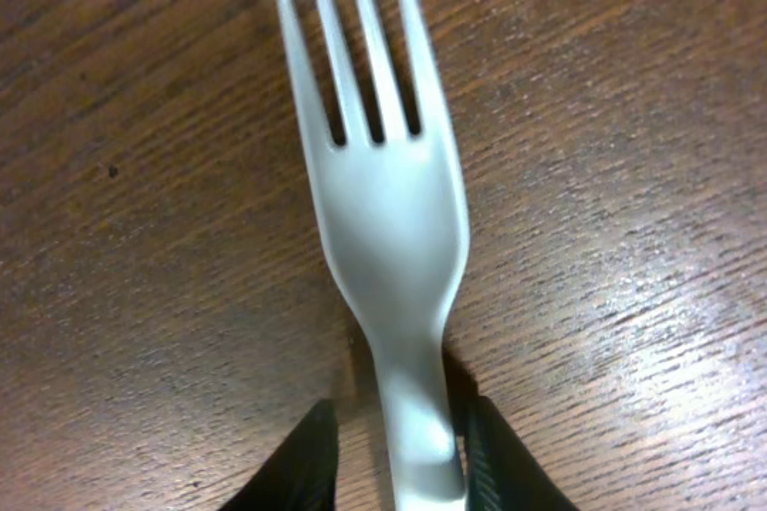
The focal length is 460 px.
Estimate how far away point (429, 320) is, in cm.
8.8
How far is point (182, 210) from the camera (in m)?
0.084
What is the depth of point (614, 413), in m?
0.097
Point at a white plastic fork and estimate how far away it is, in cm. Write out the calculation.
Pixel: (387, 213)
Endpoints: (328, 263), (469, 237)
Size in the image = √((469 − 328)² + (263 − 237)²) = 143 px
Actual size ≈ 2.6 cm
Distance = focal length × actual size / size in the image = 460 × 2.6 / 143 = 8.4 cm
